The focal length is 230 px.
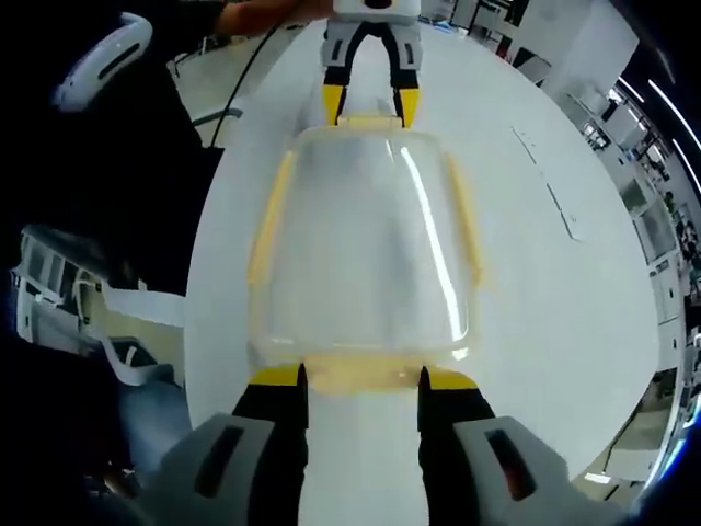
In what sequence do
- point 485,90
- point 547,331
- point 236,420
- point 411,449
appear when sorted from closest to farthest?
point 236,420 → point 411,449 → point 547,331 → point 485,90

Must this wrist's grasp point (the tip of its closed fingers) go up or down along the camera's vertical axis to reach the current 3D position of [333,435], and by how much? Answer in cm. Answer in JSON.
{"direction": "down", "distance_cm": 9.9}

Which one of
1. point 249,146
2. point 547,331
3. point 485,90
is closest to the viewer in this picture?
point 547,331

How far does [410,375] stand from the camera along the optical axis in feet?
0.374

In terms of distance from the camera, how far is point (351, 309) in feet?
0.687

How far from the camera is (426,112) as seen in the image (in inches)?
13.75

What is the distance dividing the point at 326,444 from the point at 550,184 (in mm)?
545

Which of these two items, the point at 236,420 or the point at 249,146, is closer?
the point at 236,420

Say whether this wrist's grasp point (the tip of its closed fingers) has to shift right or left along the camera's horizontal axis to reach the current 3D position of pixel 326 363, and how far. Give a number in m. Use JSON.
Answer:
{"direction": "left", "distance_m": 0.030}

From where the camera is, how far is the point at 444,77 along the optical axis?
1.461 ft

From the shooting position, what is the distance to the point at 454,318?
21.4 cm

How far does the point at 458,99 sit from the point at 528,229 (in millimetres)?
355

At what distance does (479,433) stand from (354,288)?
0.576ft

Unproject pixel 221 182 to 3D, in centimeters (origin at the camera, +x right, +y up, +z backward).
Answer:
(-19.2, 11.6, -25.6)

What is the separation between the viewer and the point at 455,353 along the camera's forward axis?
204 mm

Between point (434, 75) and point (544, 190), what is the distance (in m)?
0.424

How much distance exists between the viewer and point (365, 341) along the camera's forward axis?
0.197 m

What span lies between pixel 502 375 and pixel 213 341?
307 millimetres

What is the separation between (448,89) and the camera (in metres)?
0.412

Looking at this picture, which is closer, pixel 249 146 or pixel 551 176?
pixel 249 146

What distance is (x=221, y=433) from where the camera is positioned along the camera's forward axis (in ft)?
0.144

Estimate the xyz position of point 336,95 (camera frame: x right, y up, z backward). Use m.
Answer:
(-0.025, 0.163, -0.174)

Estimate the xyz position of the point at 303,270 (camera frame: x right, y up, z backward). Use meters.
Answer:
(-0.057, -0.002, -0.217)

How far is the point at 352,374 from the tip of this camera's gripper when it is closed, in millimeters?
22

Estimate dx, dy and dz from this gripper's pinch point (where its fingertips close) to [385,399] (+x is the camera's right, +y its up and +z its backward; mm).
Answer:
(9, -65, -59)

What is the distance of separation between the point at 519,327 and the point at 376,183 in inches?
9.26

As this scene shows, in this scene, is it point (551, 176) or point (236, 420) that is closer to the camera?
point (236, 420)
